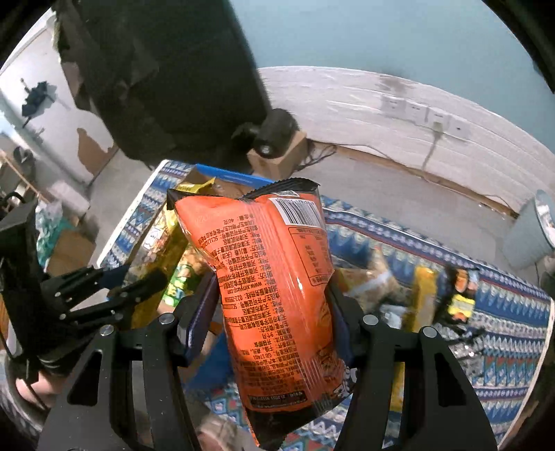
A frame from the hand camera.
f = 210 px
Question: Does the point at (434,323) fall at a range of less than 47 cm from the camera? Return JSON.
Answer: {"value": true}

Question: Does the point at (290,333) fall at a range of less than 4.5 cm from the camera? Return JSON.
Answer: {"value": false}

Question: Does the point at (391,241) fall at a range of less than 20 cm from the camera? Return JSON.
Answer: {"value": false}

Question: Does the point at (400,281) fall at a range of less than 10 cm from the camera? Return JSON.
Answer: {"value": false}

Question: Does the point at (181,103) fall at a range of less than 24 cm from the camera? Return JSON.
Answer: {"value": false}

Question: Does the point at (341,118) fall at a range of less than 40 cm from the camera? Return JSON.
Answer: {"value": false}

